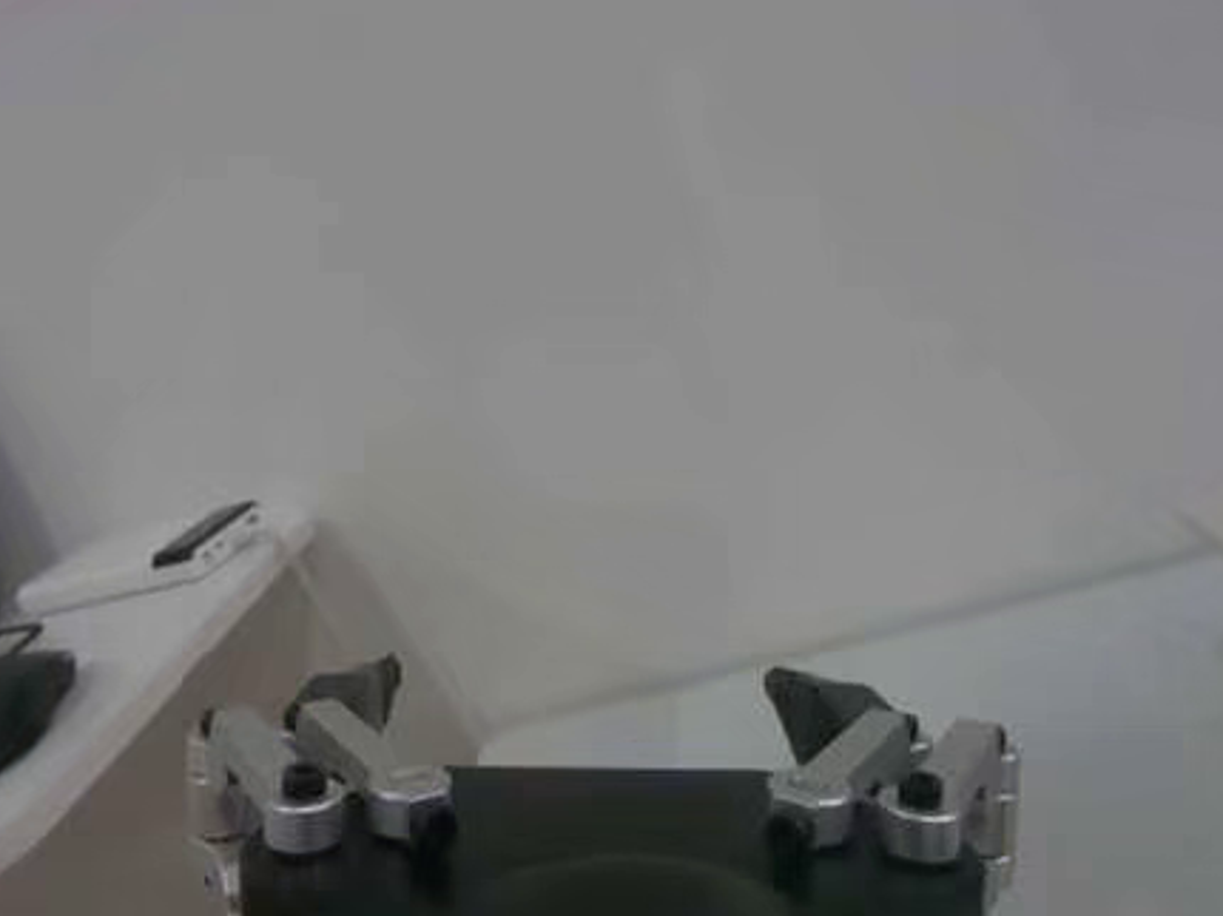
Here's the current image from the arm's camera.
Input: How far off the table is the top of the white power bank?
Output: Its top is 0.227 meters up.
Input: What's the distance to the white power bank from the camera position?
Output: 0.614 meters from the camera.
